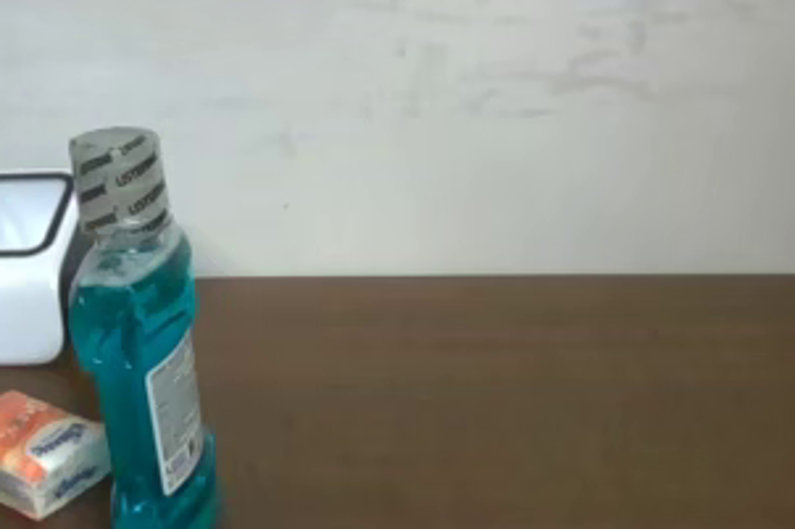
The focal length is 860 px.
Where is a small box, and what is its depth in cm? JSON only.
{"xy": [32, 448], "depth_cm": 39.6}
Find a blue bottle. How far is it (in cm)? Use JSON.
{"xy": [130, 298], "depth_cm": 29.6}
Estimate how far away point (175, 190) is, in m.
0.619
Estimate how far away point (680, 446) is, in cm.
42.2
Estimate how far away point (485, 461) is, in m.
0.419
